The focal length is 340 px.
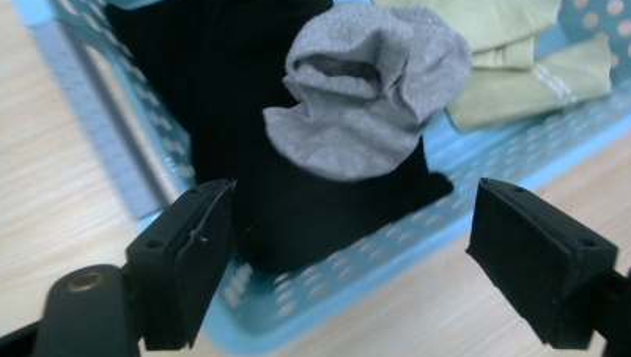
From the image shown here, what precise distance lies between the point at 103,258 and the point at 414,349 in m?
0.200

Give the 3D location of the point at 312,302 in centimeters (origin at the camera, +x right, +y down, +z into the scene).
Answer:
(-0.1, 4.9, 13.6)

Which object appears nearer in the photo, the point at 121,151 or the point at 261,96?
the point at 121,151

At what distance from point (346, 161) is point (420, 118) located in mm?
49

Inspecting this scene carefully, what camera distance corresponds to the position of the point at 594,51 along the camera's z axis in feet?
0.709

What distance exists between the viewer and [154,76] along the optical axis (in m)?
0.182

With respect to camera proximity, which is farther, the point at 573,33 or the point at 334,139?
the point at 573,33

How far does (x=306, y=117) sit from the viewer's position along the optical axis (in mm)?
192

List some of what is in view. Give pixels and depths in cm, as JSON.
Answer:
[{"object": "grey sock", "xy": [372, 87], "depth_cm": 18.4}, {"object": "black sock", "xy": [246, 107], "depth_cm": 19.7}]

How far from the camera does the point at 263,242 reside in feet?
0.609

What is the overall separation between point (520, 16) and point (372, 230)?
16.9 cm

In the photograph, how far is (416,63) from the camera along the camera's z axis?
0.196m

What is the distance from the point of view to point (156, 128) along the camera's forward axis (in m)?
0.164

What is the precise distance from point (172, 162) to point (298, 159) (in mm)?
62

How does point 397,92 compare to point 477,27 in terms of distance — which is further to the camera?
point 477,27

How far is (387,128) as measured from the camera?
19.2cm

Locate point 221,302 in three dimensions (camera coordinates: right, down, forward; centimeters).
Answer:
(-3.5, 4.6, 12.7)

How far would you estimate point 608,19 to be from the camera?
21.2 centimetres
